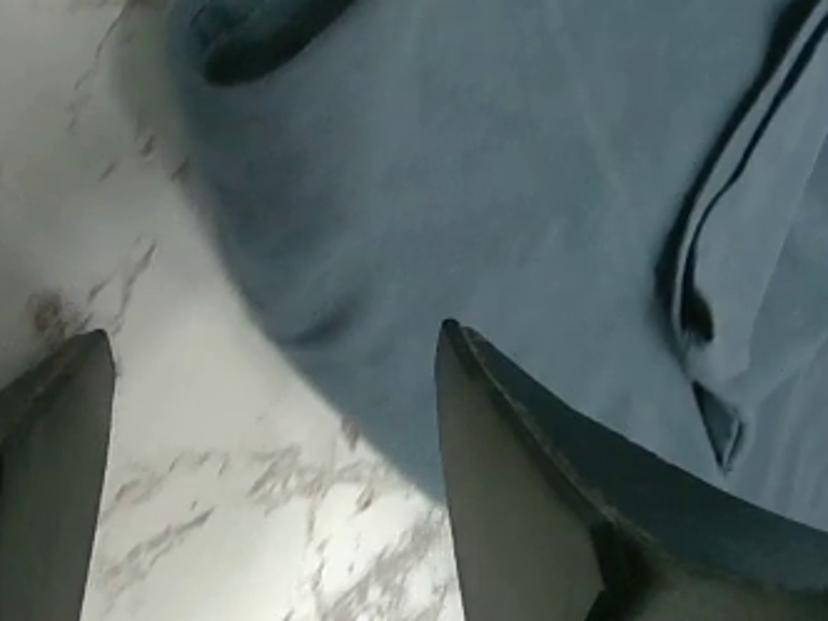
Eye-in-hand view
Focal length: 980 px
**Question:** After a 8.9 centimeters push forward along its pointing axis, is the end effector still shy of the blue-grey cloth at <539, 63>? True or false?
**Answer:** false

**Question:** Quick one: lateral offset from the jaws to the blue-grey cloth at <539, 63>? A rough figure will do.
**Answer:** right 5 centimeters

